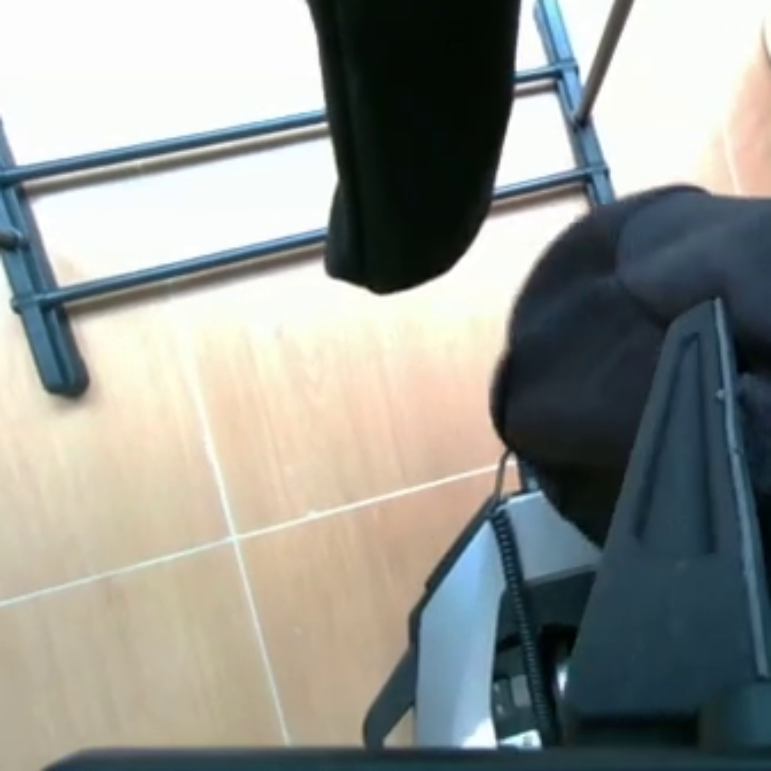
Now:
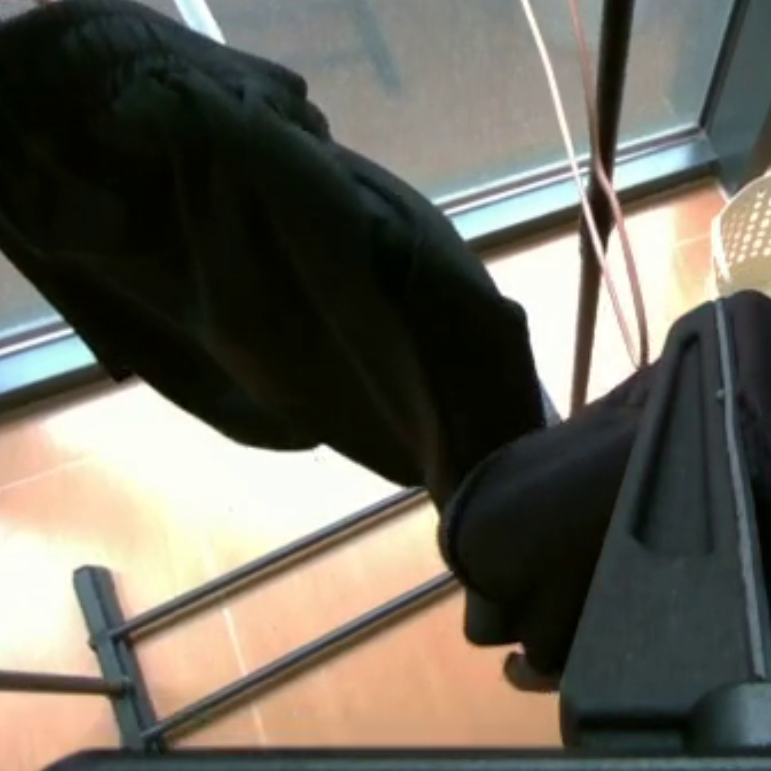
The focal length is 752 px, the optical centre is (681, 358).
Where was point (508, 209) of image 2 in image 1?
out of view
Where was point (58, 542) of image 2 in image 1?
out of view
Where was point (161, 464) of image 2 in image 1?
out of view
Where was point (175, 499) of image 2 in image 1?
[85, 32]
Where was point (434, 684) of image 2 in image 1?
[383, 326]
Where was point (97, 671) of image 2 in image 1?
out of view
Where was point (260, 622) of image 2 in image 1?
[187, 209]
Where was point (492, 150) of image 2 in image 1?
out of view
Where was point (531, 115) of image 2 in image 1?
out of view
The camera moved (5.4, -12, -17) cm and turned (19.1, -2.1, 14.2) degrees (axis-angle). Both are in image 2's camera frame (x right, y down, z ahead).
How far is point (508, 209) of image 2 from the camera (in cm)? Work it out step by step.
In image 1: out of view, so can't triangulate
Depth ~ 147.4 cm
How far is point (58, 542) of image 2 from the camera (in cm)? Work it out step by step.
In image 1: out of view, so can't triangulate
Depth ~ 116.1 cm
